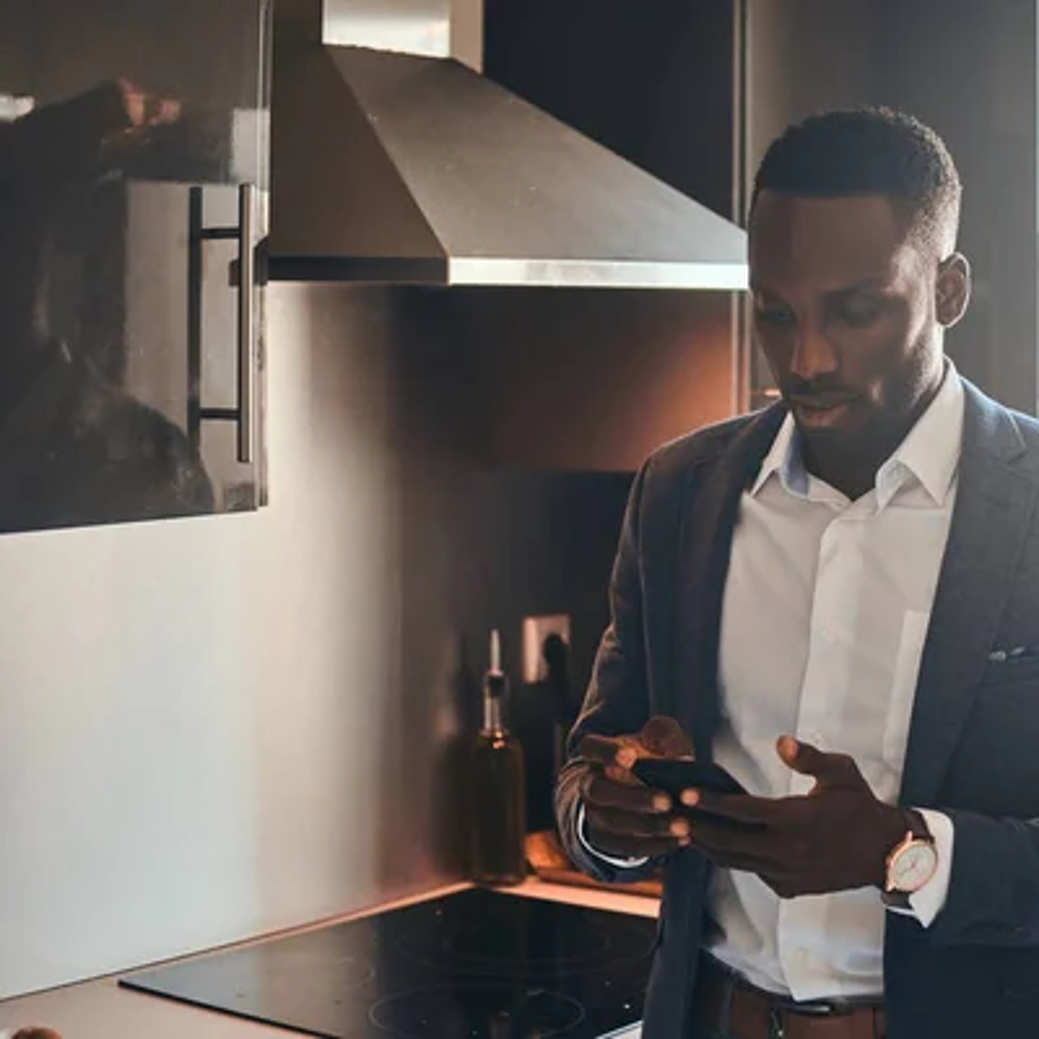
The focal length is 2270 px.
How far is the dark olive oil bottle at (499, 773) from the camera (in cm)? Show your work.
Opposite edges: (496, 629), (496, 887)
Physical span ~ 31.7 cm
Apparent span = 887 - 629 = 258 px
Distance from the camera = focal length * physical span / apparent span = 2270 * 31.7 / 258 = 278.9 cm
